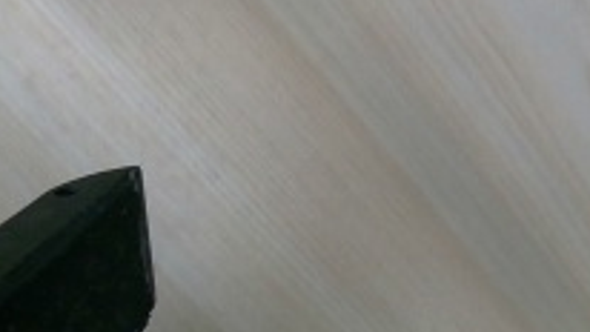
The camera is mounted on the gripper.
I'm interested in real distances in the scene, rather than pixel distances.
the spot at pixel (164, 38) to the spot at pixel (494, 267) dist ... 0.131 metres
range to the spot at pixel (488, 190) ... 0.202 metres
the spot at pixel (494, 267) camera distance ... 0.206 metres
